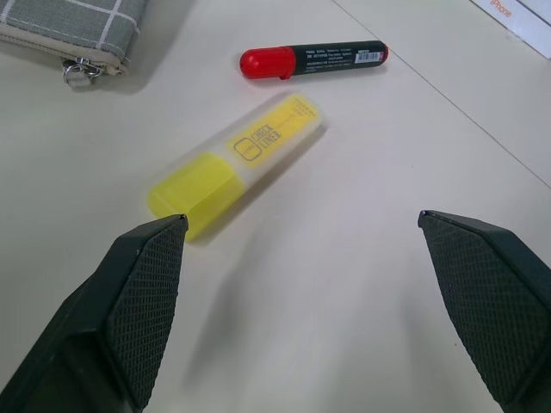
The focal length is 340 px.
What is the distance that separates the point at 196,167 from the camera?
5.78 inches

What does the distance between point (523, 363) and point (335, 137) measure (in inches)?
6.31

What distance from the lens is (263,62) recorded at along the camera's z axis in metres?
0.194

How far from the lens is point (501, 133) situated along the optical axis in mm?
293

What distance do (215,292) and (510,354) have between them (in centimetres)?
9.7

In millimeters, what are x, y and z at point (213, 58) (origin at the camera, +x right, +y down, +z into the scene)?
(-35, -89, 205)

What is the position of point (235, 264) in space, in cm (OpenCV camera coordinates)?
(-1.5, 2.5, 14.3)

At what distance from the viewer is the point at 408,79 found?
279 mm

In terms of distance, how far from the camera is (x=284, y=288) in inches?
5.66

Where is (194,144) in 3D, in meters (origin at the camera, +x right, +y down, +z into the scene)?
(-0.038, -0.030, 0.169)

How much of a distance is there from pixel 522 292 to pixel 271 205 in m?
0.114

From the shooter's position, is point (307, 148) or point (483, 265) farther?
point (307, 148)

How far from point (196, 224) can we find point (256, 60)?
107mm

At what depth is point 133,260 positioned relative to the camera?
0.068m

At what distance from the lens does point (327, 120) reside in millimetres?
211

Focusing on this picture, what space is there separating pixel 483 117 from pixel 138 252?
323mm

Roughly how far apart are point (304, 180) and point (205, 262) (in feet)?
0.229

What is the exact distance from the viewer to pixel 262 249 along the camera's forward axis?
0.150 m

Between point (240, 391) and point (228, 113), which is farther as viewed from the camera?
point (228, 113)

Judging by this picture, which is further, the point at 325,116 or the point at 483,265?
the point at 325,116

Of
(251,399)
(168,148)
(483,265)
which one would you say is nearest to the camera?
(483,265)

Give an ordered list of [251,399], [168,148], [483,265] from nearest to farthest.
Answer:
[483,265] → [251,399] → [168,148]

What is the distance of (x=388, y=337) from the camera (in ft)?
0.477
